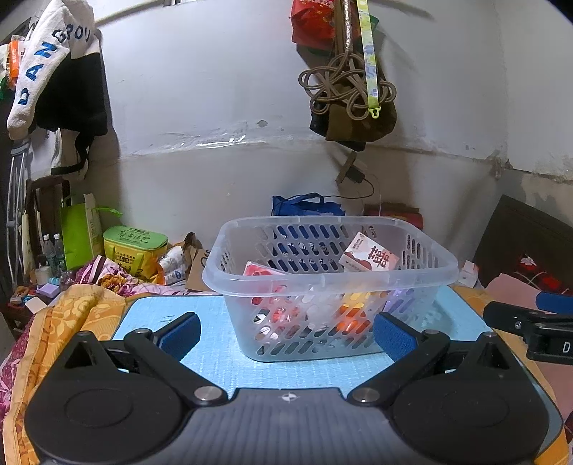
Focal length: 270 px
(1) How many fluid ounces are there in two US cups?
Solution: There are 16 fluid ounces in two US cups.
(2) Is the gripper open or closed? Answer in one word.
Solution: Open
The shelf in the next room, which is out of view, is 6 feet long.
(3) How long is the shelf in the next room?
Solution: The shelf in the next room is 6 feet long.
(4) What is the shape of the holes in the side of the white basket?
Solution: Slanted, elongated slots
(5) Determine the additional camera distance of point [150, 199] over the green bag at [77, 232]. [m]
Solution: 0.191 m
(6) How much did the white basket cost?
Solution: The photo doesn't show what the basket cost, so I can't tell.
